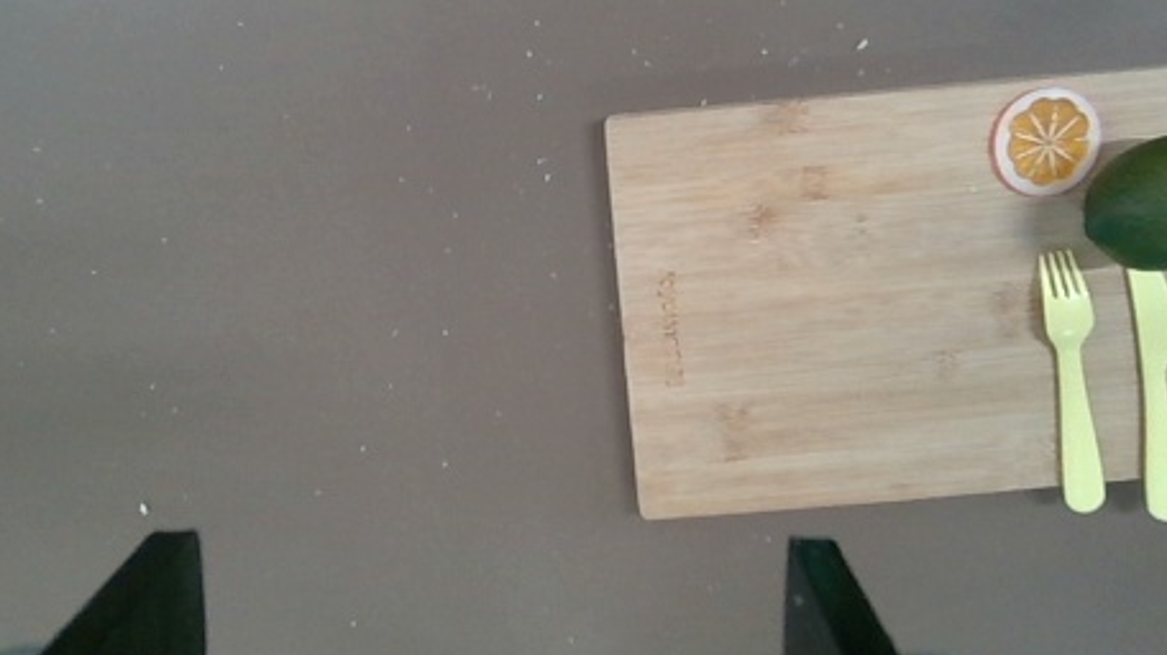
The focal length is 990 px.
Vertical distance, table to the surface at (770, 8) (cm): 0
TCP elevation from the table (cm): 39
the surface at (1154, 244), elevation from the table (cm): 7
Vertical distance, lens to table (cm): 54
